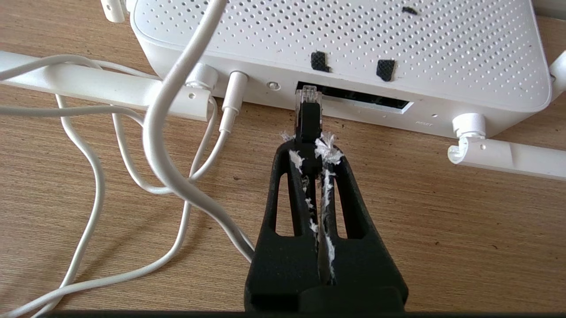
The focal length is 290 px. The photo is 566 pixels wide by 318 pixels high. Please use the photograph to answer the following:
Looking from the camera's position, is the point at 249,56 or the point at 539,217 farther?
the point at 539,217

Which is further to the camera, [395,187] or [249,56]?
[395,187]

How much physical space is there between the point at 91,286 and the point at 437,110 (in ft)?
0.582

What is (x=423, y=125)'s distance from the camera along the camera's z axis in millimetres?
155

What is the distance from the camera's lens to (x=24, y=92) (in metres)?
0.152

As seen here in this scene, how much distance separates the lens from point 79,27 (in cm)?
17.0

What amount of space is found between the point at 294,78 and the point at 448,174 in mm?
100

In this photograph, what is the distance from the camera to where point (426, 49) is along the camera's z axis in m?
0.138

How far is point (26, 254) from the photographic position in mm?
126

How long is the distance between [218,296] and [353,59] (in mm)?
123

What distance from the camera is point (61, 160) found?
14.1cm

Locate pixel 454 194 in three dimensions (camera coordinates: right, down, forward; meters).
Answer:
(0.092, 0.018, 0.155)

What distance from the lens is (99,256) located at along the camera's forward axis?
0.128m

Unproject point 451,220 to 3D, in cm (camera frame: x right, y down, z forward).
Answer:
(8.7, 3.1, 14.9)

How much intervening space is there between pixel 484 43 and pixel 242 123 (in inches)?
5.09

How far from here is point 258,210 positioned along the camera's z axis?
0.144 m

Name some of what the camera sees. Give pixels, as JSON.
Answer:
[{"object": "white power cord", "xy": [154, 141]}, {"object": "ethernet cable", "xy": [307, 121]}]

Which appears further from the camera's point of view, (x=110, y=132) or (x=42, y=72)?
(x=110, y=132)
